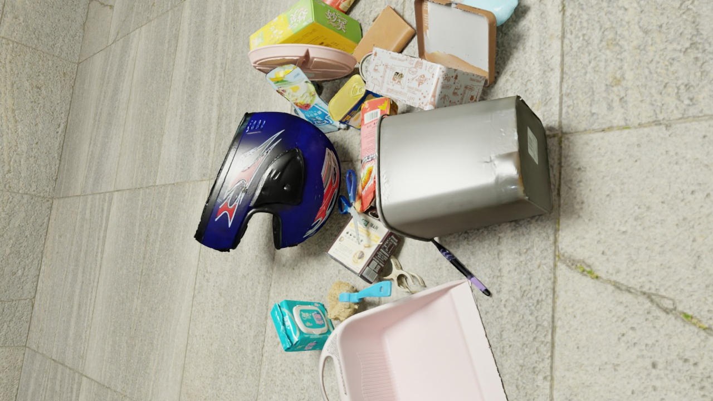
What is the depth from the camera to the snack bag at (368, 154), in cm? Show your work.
Edges: (374, 98), (369, 207)
Physical size parallel to the image plane ~ 20.8 cm
Size in pixels = sqrt((374 - 369)**2 + (207 - 98)**2) = 109 px
Focal length ~ 510 px
Distance from the camera = focal length * physical size / size in pixels = 510 * 20.8 / 109 = 97.3 cm
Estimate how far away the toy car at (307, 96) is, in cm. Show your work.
Edges: (305, 78), (305, 113)
Physical size parallel to the image plane ~ 8.3 cm
Size in pixels = 113 - 78 = 35 px
Distance from the camera = focal length * physical size / size in pixels = 510 * 8.3 / 35 = 120.9 cm
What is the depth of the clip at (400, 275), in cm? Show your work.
Edges: (390, 259), (426, 287)
Physical size parallel to the image plane ~ 8.3 cm
Size in pixels = sqrt((426 - 390)**2 + (287 - 259)**2) = 46 px
Distance from the camera = focal length * physical size / size in pixels = 510 * 8.3 / 46 = 92.0 cm
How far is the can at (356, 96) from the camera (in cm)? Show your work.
Edges: (365, 82), (332, 118)
Physical size parallel to the image plane ~ 10.0 cm
Size in pixels = sqrt((365 - 332)**2 + (118 - 82)**2) = 49 px
Distance from the camera = focal length * physical size / size in pixels = 510 * 10.0 / 49 = 104.1 cm
